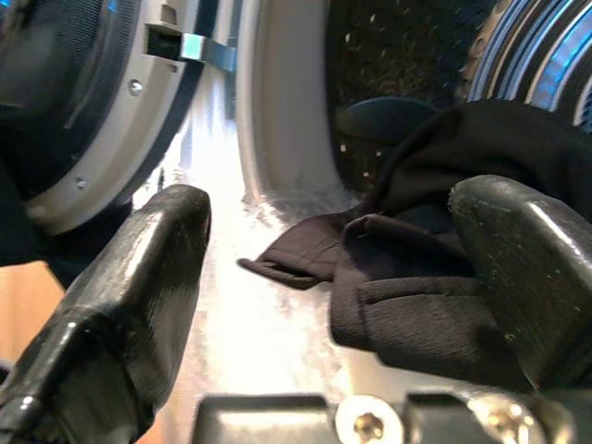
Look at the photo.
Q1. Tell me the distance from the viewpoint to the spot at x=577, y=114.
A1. 52.8 centimetres

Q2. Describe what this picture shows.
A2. A gripper with two black fingers is in front of a laundry machine with its door ajar and black fabric hanging out of the drum.

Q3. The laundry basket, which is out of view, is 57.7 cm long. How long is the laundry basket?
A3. The laundry basket is 57.7 cm long.

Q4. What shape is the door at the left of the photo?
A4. The door has a rounded, curved outline.

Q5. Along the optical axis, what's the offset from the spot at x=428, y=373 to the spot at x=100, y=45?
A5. 13.6 centimetres

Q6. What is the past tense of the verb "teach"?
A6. Taught

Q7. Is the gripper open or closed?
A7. It is open.

